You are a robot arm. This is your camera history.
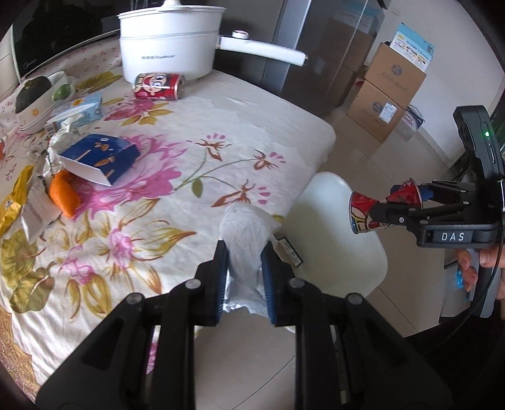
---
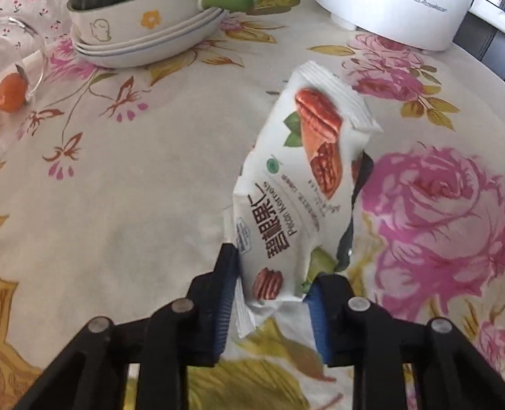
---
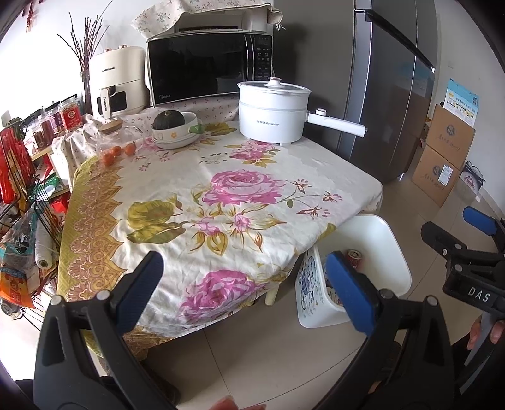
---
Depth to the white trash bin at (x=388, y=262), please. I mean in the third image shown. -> 0.353 meters
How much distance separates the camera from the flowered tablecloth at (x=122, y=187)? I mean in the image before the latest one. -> 0.164 meters
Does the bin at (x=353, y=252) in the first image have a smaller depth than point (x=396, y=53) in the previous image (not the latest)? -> No
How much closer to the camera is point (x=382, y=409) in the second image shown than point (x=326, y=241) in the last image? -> 0.423 meters
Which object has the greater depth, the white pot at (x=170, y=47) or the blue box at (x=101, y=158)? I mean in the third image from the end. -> The white pot
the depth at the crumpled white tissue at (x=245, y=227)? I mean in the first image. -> 0.111 meters
